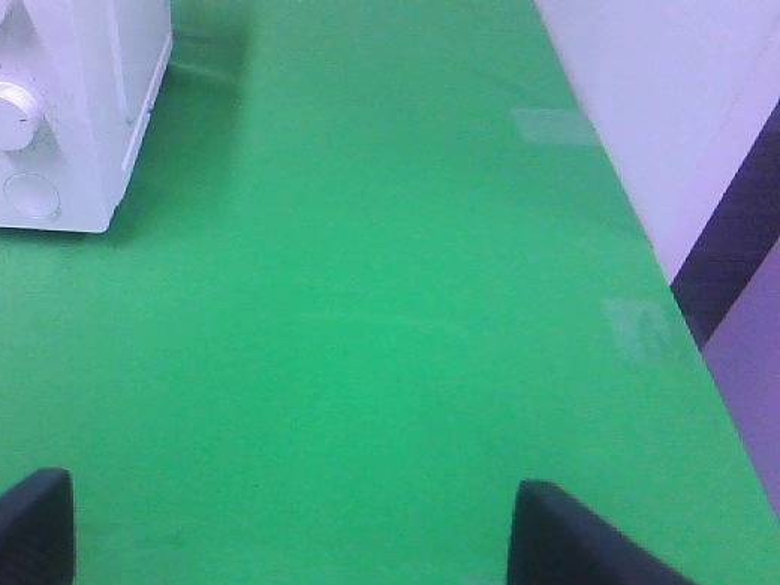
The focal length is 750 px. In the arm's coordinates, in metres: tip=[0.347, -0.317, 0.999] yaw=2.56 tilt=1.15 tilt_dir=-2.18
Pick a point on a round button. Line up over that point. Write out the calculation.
Round button: pixel (6, 111)
Where the gripper would land: below the picture
Offset right in the picture ≈ -0.154 m
Offset up in the picture ≈ 0.331 m
Picture right, in the arm's axes = (cos(yaw), sin(yaw)) = (cos(2.56), sin(2.56)) = (-0.836, 0.549)
Picture up, in the arm's axes = (-sin(yaw), cos(yaw)) = (-0.549, -0.836)
Move = offset right × picture right + offset up × picture up = -0.154 × (-0.836, 0.549) + 0.331 × (-0.549, -0.836) = (-0.053, -0.361) m
Target = tip + move = (0.347, -0.317) + (-0.053, -0.361) = (0.294, -0.678) m
Distance to move = √((-0.053)² + (-0.361)²) = 0.365 m
Lined up before the move (within 0.02 m)? 0.365 ≥ 0.02, so no
